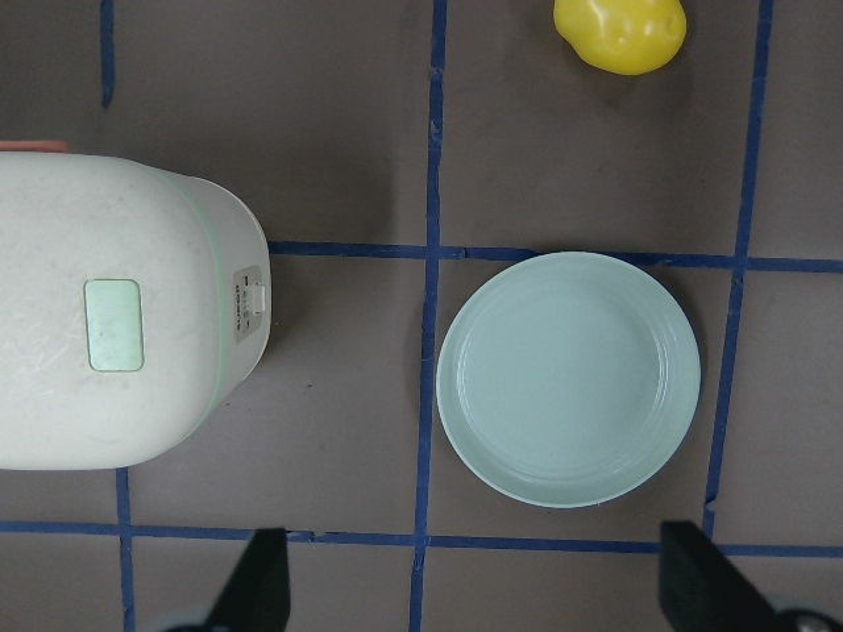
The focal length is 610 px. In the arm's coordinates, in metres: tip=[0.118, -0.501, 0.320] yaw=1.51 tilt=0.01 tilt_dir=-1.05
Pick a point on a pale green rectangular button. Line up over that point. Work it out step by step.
Pale green rectangular button: at (112, 299)
Spot straight below the gripper: (446, 353)
Offset right in the image ≈ -0.162 m
Offset up in the image ≈ 0.055 m
Image right, in the arm's axes = (cos(yaw), sin(yaw)) = (cos(1.51), sin(1.51)) = (0.061, 0.998)
Image up, in the arm's axes = (-sin(yaw), cos(yaw)) = (-0.998, 0.061)
Move = offset right × image right + offset up × image up = -0.162 × (0.061, 0.998) + 0.055 × (-0.998, 0.061) = (-0.065, -0.158) m
Goal = tip + move = (0.118, -0.501) + (-0.065, -0.158) = (0.053, -0.659) m
Distance to move = √((-0.065)² + (-0.158)²) = 0.171 m
Lined up to begin with (within 0.02 m)? 0.171 ≥ 0.02, so no
